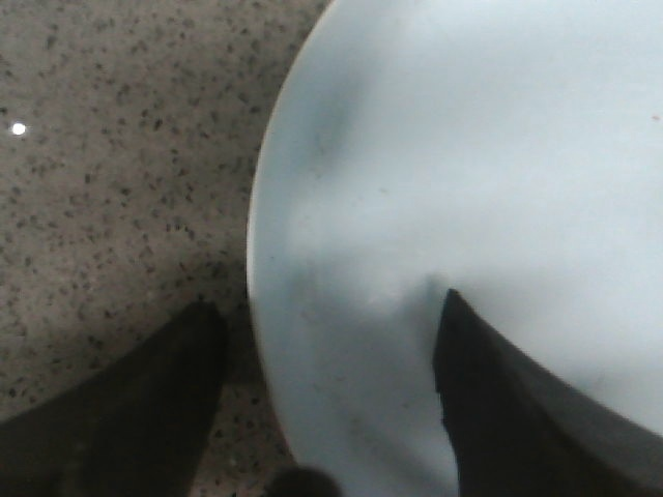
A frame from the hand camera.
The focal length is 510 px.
pixel column 27, row 97 camera range - 13 centimetres.
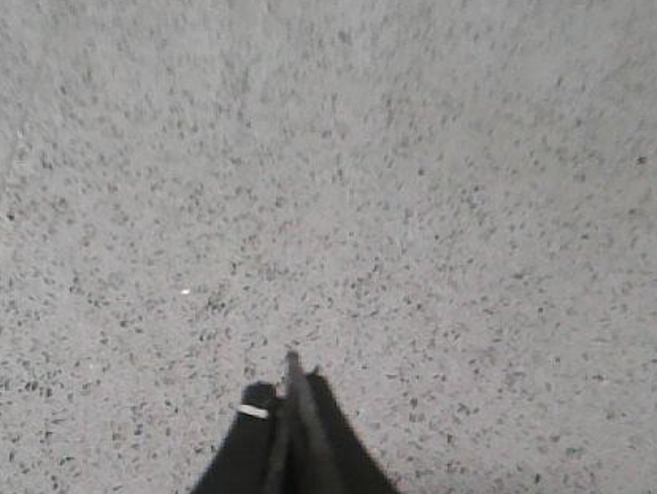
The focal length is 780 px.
pixel column 302, row 477 camera range - 9 centimetres.
